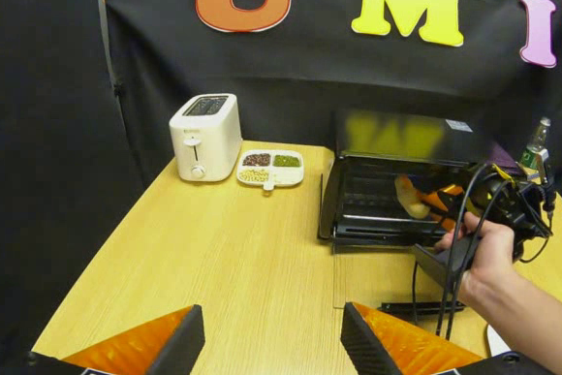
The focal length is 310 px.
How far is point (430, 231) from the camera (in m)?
0.466
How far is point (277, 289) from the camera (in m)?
0.417
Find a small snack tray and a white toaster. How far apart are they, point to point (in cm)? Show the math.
Small snack tray: at (268, 167), depth ≈ 67.2 cm
White toaster: at (203, 123), depth ≈ 56.4 cm
Gap in the image plane ≈ 14.9 cm
Depth gap = 67.2 − 56.4 = 10.8 cm
Total distance = √(gap in the image plane² + depth gap²) = √(14.9² + 10.8²) = 18.4 cm
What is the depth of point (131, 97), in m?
0.813
